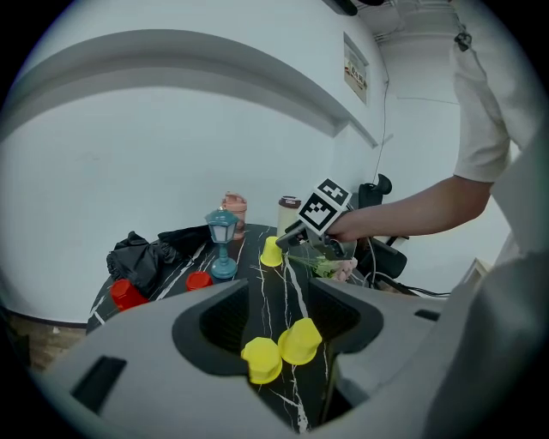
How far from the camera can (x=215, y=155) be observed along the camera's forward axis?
0.503m

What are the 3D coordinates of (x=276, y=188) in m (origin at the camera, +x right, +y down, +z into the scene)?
(0.004, -0.169, 0.752)

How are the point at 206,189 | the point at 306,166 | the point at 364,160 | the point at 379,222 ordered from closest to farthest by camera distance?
the point at 379,222, the point at 206,189, the point at 306,166, the point at 364,160

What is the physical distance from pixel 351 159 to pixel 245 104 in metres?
0.883

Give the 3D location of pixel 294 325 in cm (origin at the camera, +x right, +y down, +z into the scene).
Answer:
(3.0, 17.4, 16.9)

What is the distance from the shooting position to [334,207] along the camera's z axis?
0.200 meters

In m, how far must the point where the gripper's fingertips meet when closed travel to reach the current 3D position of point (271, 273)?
0.282

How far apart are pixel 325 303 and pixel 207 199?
0.603 m

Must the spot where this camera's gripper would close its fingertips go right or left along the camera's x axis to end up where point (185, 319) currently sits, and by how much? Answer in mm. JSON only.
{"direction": "left", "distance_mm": 55}

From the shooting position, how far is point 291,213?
1.534 ft

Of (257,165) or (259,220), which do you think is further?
(259,220)

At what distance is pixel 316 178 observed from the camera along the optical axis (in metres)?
0.919

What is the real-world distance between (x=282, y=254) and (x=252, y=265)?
0.399 feet

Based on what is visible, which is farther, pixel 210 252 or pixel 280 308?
pixel 210 252

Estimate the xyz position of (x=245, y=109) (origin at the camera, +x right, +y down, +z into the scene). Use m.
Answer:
(-0.140, -0.498, 0.488)

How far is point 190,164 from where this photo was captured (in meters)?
0.457

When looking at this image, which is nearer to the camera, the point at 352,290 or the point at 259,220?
the point at 352,290

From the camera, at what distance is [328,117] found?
0.777m

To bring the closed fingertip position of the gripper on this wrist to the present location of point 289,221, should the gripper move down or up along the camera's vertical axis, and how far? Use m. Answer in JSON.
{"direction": "up", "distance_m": 0.034}

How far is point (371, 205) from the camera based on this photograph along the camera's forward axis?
3.555ft

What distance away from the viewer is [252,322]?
220mm

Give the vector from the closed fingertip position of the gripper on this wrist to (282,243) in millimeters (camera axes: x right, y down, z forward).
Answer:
(8, 10, 195)

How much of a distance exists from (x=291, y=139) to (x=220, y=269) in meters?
0.737

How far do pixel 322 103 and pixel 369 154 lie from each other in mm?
828

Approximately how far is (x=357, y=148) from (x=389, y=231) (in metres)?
1.079

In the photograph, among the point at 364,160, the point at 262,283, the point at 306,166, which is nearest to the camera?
the point at 262,283

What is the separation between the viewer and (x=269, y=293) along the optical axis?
0.297 metres
